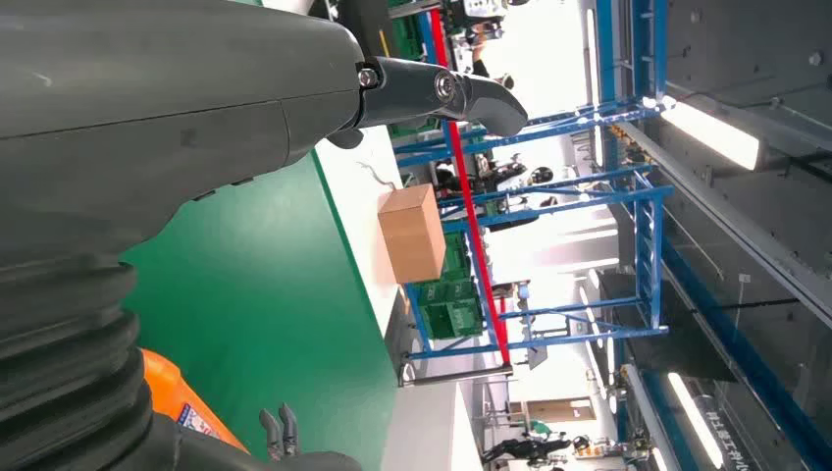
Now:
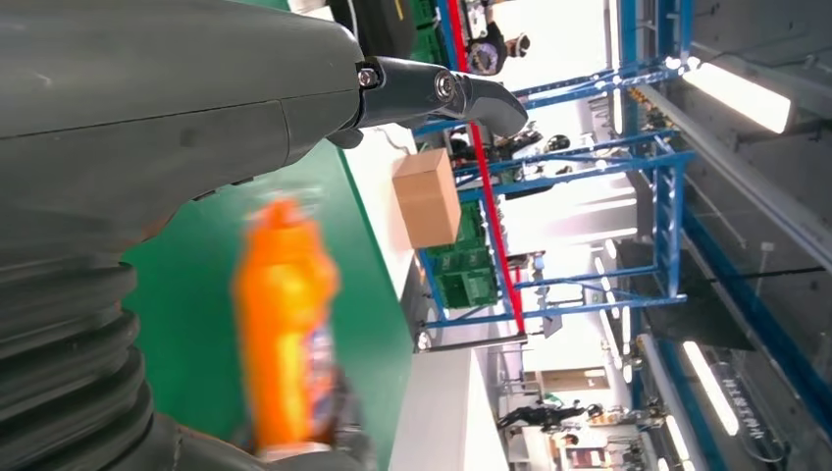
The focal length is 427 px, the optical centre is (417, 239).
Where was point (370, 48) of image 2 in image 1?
hidden
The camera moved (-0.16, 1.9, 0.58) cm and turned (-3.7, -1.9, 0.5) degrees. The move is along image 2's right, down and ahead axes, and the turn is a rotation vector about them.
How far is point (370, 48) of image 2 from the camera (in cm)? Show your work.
In image 1: hidden, so can't triangulate
Depth: about 89.1 cm
